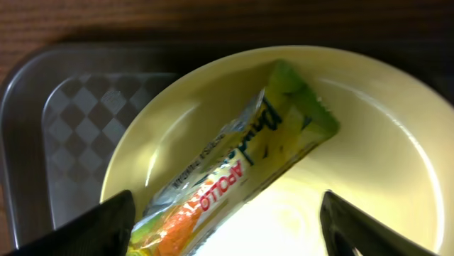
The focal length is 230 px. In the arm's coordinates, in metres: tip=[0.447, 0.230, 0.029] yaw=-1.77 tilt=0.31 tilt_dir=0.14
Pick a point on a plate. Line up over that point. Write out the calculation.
Plate: at (384, 163)
Spot straight below the gripper: (229, 190)
Gap right in the picture ~ 0.078 m
Gap up in the picture ~ 0.015 m
Picture right, in the arm's axes = (cos(yaw), sin(yaw)) = (cos(-1.77), sin(-1.77)) = (-0.198, -0.980)
Picture up, in the arm's axes = (-sin(yaw), cos(yaw)) = (0.980, -0.198)
Move = gap right * picture right + gap up * picture up = 0.078 * (-0.198, -0.980) + 0.015 * (0.980, -0.198) = (-0.001, -0.079) m
Target = tip + move = (0.447, 0.230) + (-0.001, -0.079) = (0.446, 0.151) m
Distance to move = sqrt((-0.001)**2 + (-0.079)**2) = 0.079 m
Lined up to begin with (within 0.02 m)? 0.079 >= 0.02, so no
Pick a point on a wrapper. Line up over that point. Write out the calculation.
Wrapper: at (284, 124)
Spot straight below the gripper: (229, 190)
Gap right in the picture ~ 0.026 m
Gap up in the picture ~ 0.035 m
Picture right, in the arm's axes = (cos(yaw), sin(yaw)) = (cos(-1.77), sin(-1.77)) = (-0.198, -0.980)
Picture up, in the arm's axes = (-sin(yaw), cos(yaw)) = (0.980, -0.198)
Move = gap right * picture right + gap up * picture up = 0.026 * (-0.198, -0.980) + 0.035 * (0.980, -0.198) = (0.029, -0.032) m
Target = tip + move = (0.447, 0.230) + (0.029, -0.032) = (0.476, 0.198) m
Distance to move = sqrt(0.029**2 + (-0.032)**2) = 0.043 m
Lined up to begin with (within 0.02 m)? 0.043 >= 0.02, so no
